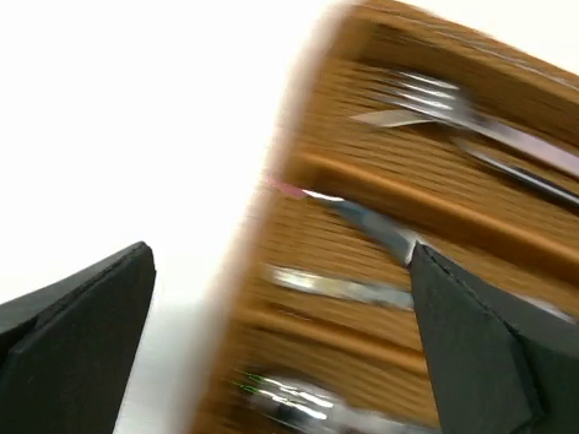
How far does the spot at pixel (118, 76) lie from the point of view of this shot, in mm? About 299 millimetres.
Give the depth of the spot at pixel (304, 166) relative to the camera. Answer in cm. About 25.7 centimetres.
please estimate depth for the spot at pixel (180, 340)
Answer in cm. About 29.8 centimetres.
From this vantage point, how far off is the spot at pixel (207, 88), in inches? About 12.1 inches.
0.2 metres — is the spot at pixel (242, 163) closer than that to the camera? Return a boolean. False
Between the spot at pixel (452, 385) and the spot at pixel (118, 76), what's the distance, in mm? About 269 millimetres.
